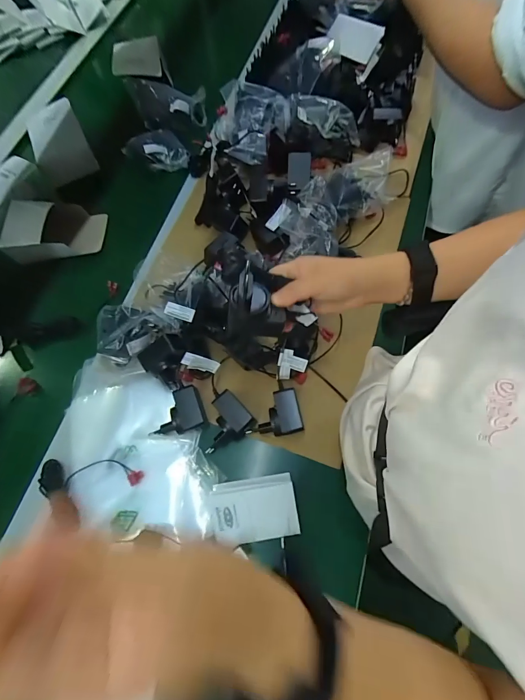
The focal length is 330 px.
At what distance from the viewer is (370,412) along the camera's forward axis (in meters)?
0.350

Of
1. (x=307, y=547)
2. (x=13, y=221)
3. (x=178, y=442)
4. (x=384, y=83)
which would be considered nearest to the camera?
(x=307, y=547)

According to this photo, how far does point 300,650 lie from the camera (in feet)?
0.480

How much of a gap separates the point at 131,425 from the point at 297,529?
0.264 m

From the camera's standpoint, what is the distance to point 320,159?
62.6cm

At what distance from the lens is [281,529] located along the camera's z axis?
423 millimetres

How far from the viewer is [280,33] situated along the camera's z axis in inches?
27.64

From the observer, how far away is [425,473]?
22.8 cm

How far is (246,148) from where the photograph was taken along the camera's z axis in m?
0.604

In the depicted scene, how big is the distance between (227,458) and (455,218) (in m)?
0.566

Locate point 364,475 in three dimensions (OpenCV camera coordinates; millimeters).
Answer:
(105, 129, 345)

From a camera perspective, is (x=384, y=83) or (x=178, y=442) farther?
(x=384, y=83)

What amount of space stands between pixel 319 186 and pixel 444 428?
47.7cm

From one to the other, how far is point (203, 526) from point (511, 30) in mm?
657

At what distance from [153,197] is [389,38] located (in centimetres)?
57.5

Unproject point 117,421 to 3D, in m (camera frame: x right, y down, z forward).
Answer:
(-0.208, 0.102, 0.478)

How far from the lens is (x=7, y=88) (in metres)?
0.902

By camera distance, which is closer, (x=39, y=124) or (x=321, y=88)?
(x=321, y=88)

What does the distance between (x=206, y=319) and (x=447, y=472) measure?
0.383 metres

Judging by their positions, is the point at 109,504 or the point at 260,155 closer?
the point at 109,504

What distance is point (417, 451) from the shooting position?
9.67 inches

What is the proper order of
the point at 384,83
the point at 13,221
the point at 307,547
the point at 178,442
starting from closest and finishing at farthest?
1. the point at 307,547
2. the point at 178,442
3. the point at 13,221
4. the point at 384,83

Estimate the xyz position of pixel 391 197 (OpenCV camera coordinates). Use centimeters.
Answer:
(22.7, -26.7, 58.9)
